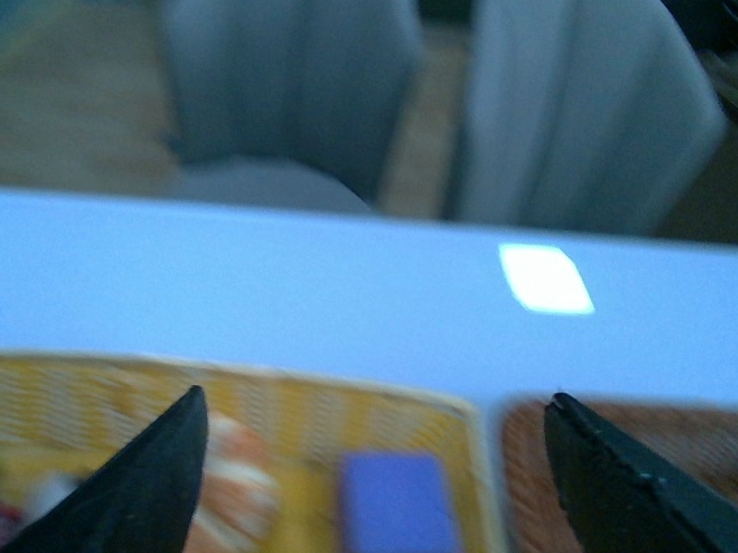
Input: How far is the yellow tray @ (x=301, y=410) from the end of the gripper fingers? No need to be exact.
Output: approx 257 mm
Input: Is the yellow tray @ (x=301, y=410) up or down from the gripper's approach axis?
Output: down
